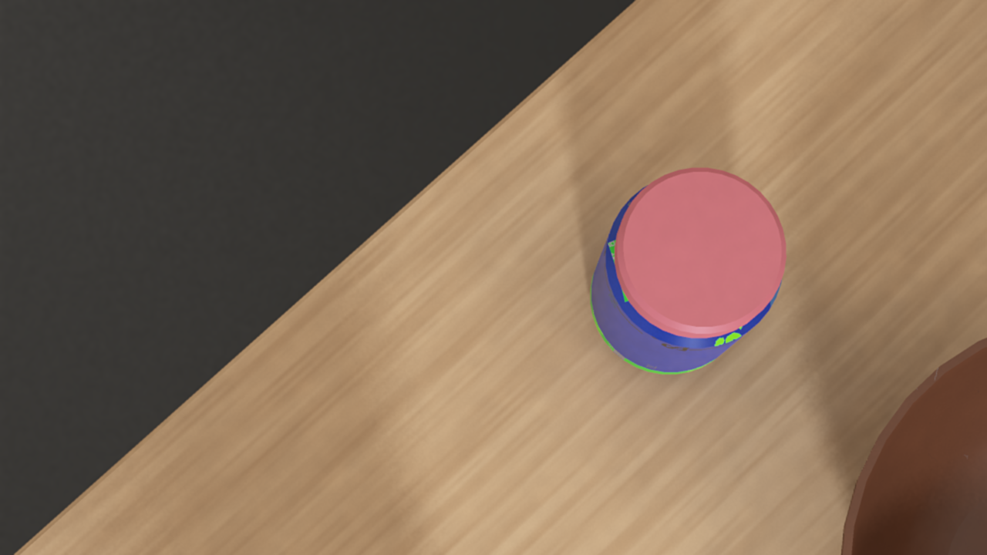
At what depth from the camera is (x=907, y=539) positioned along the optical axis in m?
0.61

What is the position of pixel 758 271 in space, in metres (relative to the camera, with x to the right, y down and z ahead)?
(0.089, -0.002, 0.528)

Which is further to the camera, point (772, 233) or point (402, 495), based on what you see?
point (402, 495)

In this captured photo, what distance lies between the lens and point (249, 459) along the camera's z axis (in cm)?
62.4

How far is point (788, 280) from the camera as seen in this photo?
0.64m

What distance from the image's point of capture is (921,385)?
55.4 centimetres

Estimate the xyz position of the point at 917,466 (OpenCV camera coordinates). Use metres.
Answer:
(0.163, 0.073, 0.602)

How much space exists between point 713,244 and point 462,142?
0.80m

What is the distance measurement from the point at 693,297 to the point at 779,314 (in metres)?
0.12

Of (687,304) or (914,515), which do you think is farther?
(914,515)

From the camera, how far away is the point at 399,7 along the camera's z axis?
134.0 cm

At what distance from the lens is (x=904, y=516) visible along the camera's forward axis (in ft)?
1.99

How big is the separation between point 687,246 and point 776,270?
0.03 m

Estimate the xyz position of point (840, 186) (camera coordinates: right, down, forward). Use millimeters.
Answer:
(143, -38, 645)

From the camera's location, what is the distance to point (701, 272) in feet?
1.73

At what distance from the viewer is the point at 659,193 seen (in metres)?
0.53

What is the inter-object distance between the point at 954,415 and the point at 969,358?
0.05 meters

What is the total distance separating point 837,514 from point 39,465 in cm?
82.5

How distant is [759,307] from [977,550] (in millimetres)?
165

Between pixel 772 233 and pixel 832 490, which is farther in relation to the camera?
pixel 832 490

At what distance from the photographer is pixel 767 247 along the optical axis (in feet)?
1.74
